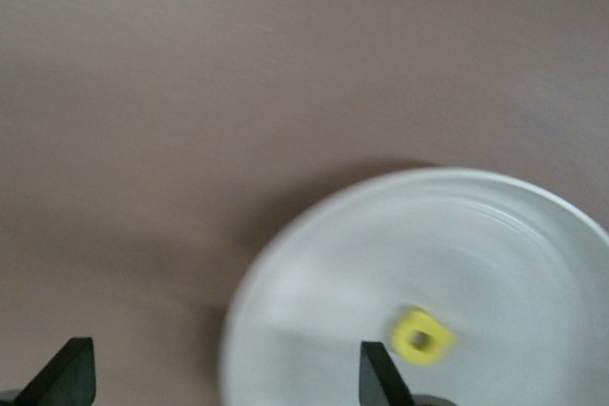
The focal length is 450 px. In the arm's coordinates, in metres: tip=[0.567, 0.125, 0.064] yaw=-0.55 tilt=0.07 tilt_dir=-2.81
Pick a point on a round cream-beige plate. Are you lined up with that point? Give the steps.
Round cream-beige plate: at (538, 256)
Going straight down, the gripper lands at: (240, 299)
Error right in the image ≈ 0.141 m
Error up in the image ≈ 0.016 m
Image right, in the arm's axes = (cos(yaw), sin(yaw)) = (cos(-0.55), sin(-0.55)) = (0.853, -0.523)
Image up, in the arm's axes = (-sin(yaw), cos(yaw)) = (0.523, 0.853)
Move = error right × image right + error up × image up = 0.141 × (0.853, -0.523) + 0.016 × (0.523, 0.853) = (0.129, -0.060) m
Goal = tip + move = (0.567, 0.125) + (0.129, -0.060) = (0.696, 0.065) m
Distance to move = √(0.129² + (-0.060)²) = 0.142 m
Lined up (within 0.02 m)? 0.142 ≥ 0.02, so no
